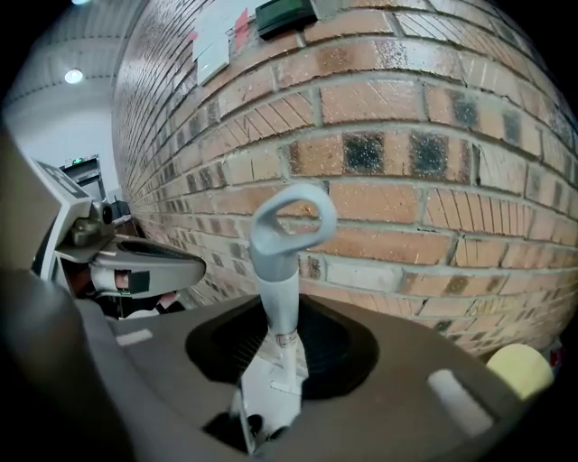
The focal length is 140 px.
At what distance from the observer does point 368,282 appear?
0.196 meters

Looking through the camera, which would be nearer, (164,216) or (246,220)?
(246,220)

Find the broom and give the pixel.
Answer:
(281, 272)

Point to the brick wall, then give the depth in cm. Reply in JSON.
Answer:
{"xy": [396, 154], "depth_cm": 11.7}

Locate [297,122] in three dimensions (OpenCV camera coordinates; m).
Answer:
(0.010, -0.136, 0.148)

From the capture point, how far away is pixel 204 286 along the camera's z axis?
590mm

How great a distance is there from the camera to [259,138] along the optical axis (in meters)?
0.179

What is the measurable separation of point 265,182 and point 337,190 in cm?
10.9

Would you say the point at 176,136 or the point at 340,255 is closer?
the point at 340,255

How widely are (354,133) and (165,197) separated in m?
0.631

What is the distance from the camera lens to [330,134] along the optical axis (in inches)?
5.49

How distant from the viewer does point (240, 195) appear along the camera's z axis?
0.790 feet

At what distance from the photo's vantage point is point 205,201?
300 millimetres

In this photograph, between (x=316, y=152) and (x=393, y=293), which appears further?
(x=393, y=293)

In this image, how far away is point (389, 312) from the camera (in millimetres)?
199

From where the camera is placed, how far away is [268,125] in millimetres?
165

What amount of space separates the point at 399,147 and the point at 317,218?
13.7cm

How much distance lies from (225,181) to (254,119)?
0.416ft

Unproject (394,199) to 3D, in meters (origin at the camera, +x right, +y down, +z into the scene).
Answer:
(0.124, -0.034, 0.137)
